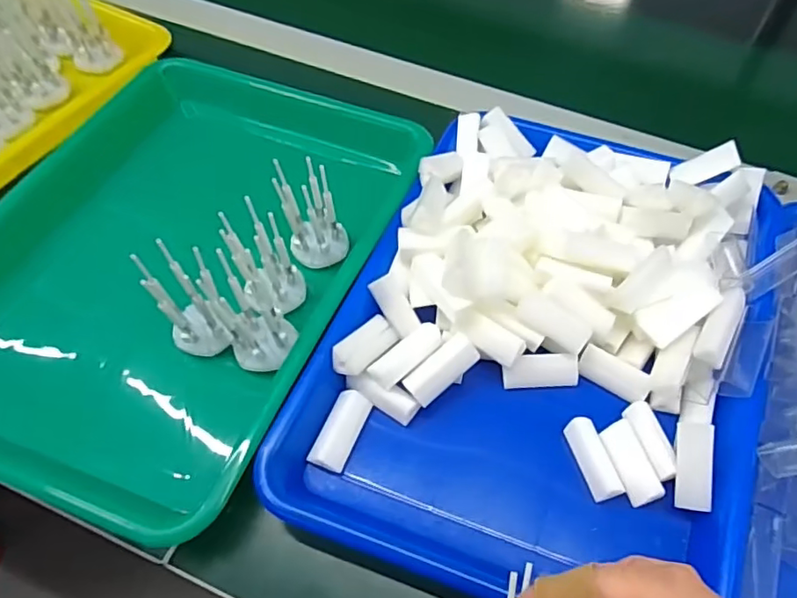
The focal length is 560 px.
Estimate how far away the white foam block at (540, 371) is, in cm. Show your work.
Edge pixels: (502, 372), (578, 369)
True size ≈ 4.7 cm
Size in the image = √((578 - 502)² + (372 - 369)²) = 76 px
Depth = focal length × true size / size in the image = 560 × 4.7 / 76 = 34.6 cm
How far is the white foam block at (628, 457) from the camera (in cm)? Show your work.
Edge pixels: (611, 424), (650, 502)
True size ≈ 4.9 cm
Size in the image = √((650 - 611)² + (502 - 424)²) = 87 px
Depth = focal length × true size / size in the image = 560 × 4.9 / 87 = 31.5 cm
